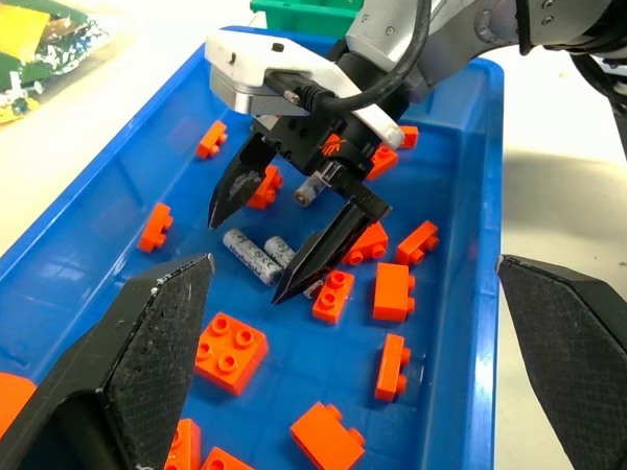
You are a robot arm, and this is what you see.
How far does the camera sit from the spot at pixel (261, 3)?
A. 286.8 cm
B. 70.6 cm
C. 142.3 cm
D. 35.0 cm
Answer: D.
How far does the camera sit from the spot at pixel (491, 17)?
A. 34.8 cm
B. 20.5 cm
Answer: B.
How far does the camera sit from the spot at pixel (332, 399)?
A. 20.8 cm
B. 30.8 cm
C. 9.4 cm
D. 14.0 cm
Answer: A.
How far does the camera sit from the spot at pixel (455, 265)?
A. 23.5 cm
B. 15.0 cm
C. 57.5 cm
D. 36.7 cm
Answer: A.
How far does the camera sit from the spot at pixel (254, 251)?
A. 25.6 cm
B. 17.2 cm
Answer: A.
